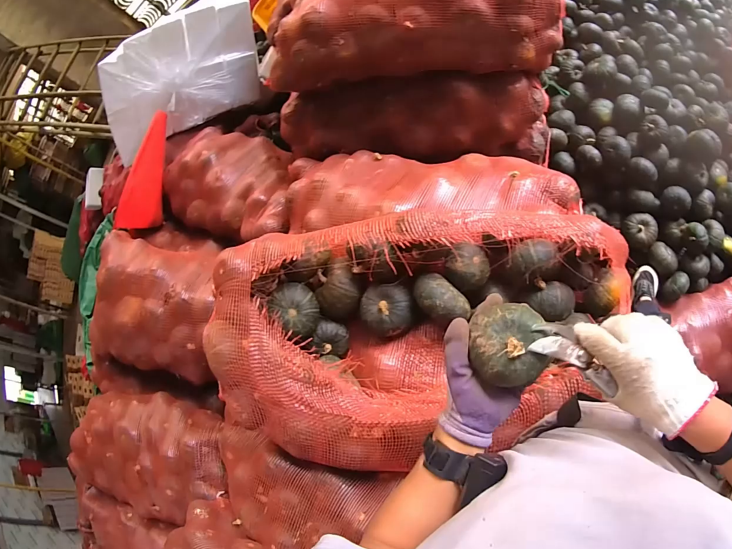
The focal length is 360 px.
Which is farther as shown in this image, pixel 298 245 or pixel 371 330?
pixel 371 330

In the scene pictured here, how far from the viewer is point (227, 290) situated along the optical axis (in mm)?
592

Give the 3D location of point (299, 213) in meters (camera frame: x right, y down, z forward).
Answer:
(-0.164, -0.141, 0.854)

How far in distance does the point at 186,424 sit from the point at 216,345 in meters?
0.42

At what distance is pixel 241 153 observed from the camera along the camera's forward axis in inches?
41.50

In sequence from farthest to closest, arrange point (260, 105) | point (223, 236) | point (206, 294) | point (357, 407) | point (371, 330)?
point (260, 105) → point (223, 236) → point (206, 294) → point (371, 330) → point (357, 407)

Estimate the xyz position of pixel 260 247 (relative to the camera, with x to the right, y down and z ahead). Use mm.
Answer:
(-186, -43, 615)

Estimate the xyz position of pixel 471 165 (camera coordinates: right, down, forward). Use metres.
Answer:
(0.229, -0.242, 0.749)

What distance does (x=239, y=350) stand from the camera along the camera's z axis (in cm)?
55.9

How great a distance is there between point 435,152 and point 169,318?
805mm

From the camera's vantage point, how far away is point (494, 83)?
725mm

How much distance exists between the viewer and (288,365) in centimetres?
56.2

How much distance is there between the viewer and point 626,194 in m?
0.92

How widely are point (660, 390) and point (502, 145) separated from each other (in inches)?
30.51

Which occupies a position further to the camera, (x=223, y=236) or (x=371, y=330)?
(x=223, y=236)

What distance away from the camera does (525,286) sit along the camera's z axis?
564mm

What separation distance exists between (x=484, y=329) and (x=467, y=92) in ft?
2.07

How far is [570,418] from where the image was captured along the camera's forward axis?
0.37 meters

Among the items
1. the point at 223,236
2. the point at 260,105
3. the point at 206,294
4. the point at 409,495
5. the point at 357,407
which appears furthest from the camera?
the point at 260,105

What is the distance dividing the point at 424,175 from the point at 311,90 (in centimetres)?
40.6

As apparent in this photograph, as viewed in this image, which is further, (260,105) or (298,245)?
(260,105)

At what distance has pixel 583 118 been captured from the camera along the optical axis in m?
0.98

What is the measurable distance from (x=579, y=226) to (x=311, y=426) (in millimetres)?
550
